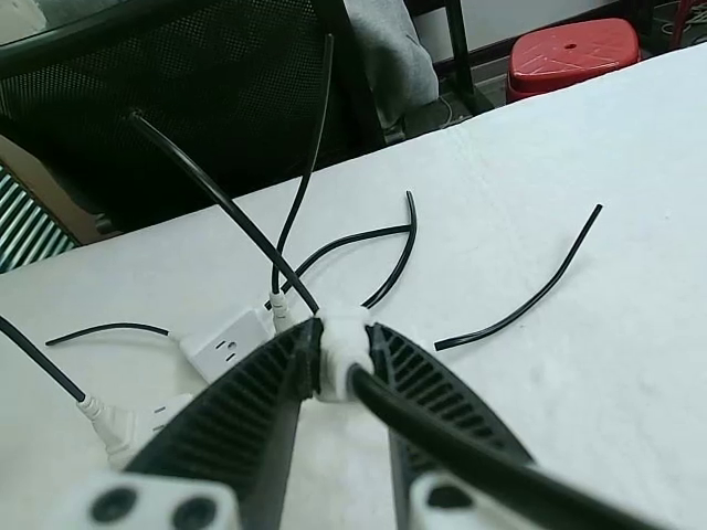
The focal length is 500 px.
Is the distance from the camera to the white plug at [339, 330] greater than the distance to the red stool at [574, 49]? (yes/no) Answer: No
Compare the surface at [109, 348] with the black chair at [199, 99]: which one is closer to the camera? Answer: The surface at [109, 348]
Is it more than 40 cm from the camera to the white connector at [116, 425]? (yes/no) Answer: No
